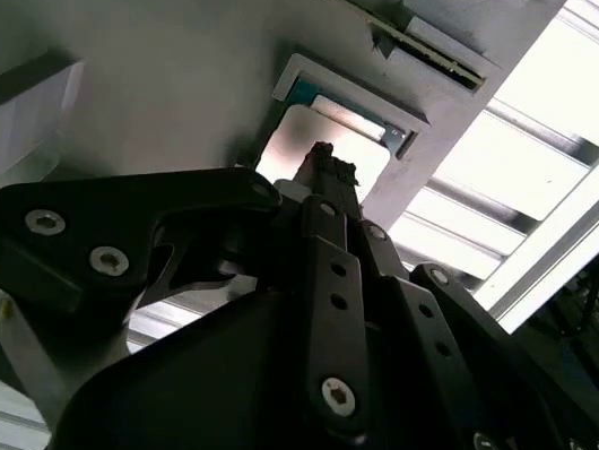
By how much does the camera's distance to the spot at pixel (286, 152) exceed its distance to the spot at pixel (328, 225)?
by 0.05 metres
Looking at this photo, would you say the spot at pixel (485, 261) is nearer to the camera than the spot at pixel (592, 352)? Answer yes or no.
Yes.
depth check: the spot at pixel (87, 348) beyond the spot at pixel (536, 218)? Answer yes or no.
No.
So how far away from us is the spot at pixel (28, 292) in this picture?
0.07 metres, roughly.
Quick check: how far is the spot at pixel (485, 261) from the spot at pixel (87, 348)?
Best guess: 0.20 metres.
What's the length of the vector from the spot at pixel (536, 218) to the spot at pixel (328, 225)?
I get 0.14 metres.
